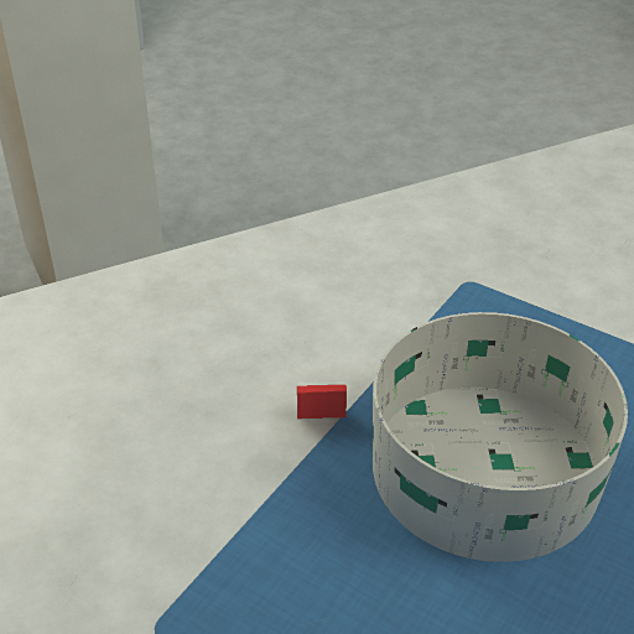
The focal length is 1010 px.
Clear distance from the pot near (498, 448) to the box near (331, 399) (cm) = 4.3
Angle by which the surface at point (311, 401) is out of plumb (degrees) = 0
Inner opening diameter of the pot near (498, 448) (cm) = 24.6
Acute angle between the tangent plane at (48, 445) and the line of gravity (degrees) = 90
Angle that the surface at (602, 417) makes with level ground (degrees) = 88
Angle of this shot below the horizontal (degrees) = 41
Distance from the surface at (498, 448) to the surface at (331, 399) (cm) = 19.1
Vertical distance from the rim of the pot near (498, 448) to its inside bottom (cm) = 10.8
